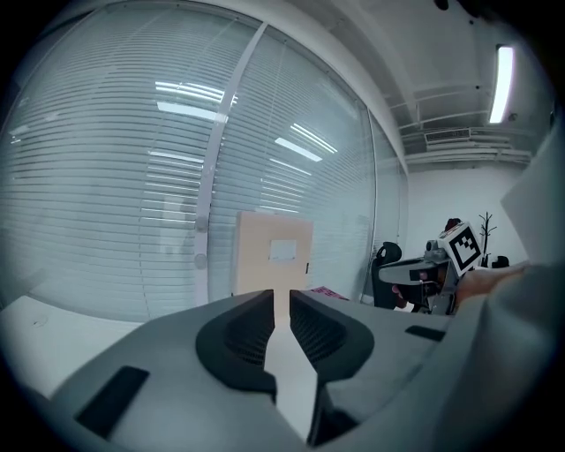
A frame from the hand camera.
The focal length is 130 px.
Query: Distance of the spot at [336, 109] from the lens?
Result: about 64.7 centimetres
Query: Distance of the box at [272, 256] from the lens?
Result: about 35.0 centimetres
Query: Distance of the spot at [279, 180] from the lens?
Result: about 46.0 centimetres
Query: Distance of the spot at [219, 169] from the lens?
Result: about 34.3 centimetres
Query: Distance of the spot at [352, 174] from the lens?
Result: about 73.5 centimetres
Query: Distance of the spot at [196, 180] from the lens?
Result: about 30.6 centimetres
